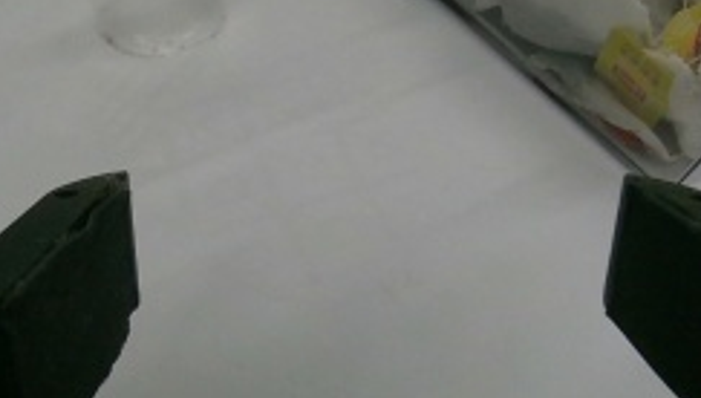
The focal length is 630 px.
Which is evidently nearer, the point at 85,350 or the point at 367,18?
the point at 85,350

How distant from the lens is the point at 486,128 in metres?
0.222

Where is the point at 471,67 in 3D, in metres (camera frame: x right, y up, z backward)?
(0.046, 0.050, -0.240)

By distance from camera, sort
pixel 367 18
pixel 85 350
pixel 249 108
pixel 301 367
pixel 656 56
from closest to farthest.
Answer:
1. pixel 85 350
2. pixel 301 367
3. pixel 656 56
4. pixel 249 108
5. pixel 367 18

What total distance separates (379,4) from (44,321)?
0.216m

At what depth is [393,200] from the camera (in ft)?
0.653

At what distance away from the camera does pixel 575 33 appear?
210 mm

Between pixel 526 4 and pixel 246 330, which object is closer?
pixel 246 330

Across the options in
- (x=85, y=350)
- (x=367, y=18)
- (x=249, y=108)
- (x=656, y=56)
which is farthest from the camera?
(x=367, y=18)

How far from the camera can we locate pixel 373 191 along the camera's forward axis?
0.200m

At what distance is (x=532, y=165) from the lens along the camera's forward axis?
8.40 inches

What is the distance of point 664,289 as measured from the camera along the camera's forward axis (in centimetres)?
8.6

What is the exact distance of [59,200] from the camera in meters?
0.084

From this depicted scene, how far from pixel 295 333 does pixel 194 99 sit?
0.093m

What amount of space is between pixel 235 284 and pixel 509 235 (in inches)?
3.32

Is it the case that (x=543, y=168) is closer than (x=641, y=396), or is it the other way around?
(x=641, y=396)

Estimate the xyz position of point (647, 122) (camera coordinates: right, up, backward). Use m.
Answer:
(0.093, 0.024, -0.202)

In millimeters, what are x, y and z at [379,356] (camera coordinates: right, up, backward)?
(7, -41, -168)

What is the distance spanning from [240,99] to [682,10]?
0.141 metres

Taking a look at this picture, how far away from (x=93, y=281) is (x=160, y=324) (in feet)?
0.297

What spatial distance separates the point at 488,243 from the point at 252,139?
0.272ft

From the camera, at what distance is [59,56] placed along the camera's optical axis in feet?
0.726

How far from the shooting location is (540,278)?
188 mm
